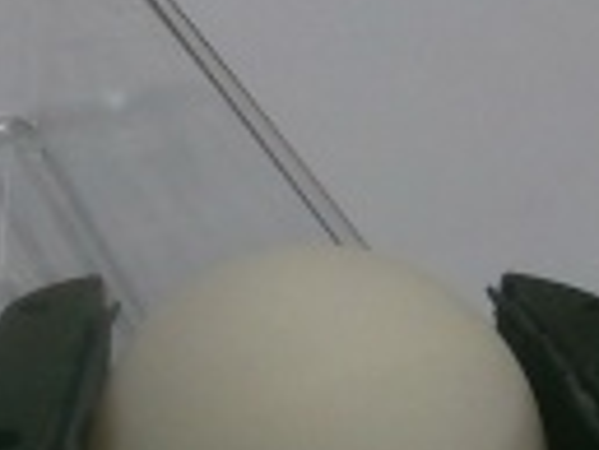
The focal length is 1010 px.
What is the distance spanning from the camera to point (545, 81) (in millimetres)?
325

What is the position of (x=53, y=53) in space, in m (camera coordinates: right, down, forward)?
(-0.058, -0.040, 0.237)

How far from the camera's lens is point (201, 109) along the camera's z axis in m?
0.185

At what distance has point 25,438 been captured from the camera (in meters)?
0.074

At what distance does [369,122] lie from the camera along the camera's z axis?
0.292 metres

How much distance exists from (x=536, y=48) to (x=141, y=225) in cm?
15.6

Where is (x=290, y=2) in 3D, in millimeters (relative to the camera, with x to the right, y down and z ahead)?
(-4, -69, 322)

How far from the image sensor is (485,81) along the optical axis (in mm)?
318

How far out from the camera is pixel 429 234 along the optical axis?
0.880 feet

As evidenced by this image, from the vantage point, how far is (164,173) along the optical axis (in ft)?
0.784

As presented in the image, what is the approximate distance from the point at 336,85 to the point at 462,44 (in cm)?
5.2

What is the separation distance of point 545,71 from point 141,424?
0.885ft

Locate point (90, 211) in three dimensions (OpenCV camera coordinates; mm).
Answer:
(-51, -3, 244)

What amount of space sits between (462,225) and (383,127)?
0.128ft

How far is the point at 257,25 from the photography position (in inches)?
12.24

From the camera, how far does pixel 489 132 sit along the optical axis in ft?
0.992
